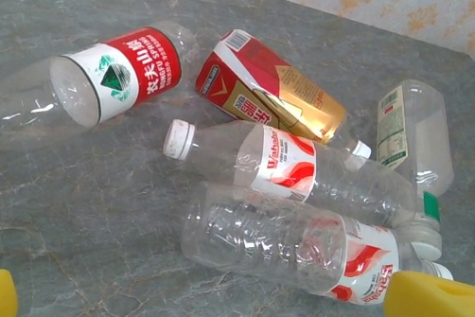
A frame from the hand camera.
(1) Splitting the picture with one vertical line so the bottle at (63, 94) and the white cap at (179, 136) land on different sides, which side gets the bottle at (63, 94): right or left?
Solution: left
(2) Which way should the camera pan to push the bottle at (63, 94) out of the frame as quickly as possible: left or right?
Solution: right
